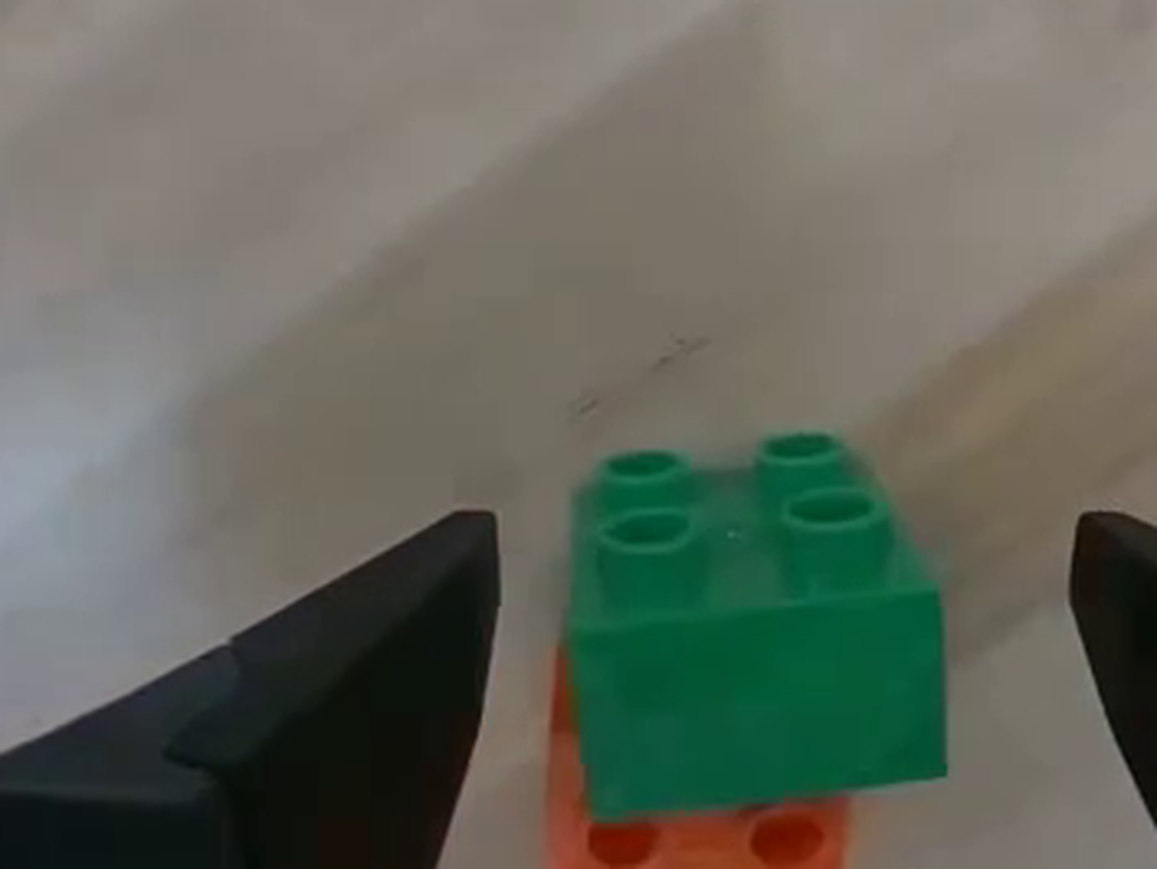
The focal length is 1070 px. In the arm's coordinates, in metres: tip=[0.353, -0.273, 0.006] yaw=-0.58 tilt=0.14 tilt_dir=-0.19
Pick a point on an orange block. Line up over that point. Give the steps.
Orange block: at (686, 847)
Going straight down, the gripper lands at: (792, 553)
Offset right in the image ~ -0.014 m
Offset up in the image ~ -0.021 m
Image right, in the arm's axes = (cos(yaw), sin(yaw)) = (cos(-0.58), sin(-0.58)) = (0.836, -0.548)
Image up, in the arm's axes = (-sin(yaw), cos(yaw)) = (0.548, 0.836)
Move = offset right * image right + offset up * image up = -0.014 * (0.836, -0.548) + (-0.021) * (0.548, 0.836) = (-0.023, -0.010) m
New position = tip + move = (0.353, -0.273) + (-0.023, -0.010) = (0.330, -0.283) m
Length of the move = sqrt((-0.023)**2 + (-0.010)**2) = 0.025 m
Lined up before the move (within 0.02 m)? 0.025 >= 0.02, so no
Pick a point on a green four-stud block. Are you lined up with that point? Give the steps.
Green four-stud block: at (748, 637)
Going straight down, the gripper lands at: (792, 553)
Offset right in the image ~ -0.009 m
Offset up in the image ~ 0.005 m (as if seen from straight overhead; perspective puts the point's pixel below the landing spot)
Image right, in the arm's axes = (cos(yaw), sin(yaw)) = (cos(-0.58), sin(-0.58)) = (0.836, -0.548)
Image up, in the arm's axes = (-sin(yaw), cos(yaw)) = (0.548, 0.836)
Move = offset right * image right + offset up * image up = -0.009 * (0.836, -0.548) + 0.005 * (0.548, 0.836) = (-0.005, 0.009) m
New position = tip + move = (0.353, -0.273) + (-0.005, 0.009) = (0.348, -0.264) m
Length of the move = sqrt((-0.005)**2 + 0.009**2) = 0.010 m
Lined up (within 0.02 m)? 0.010 < 0.02, so yes
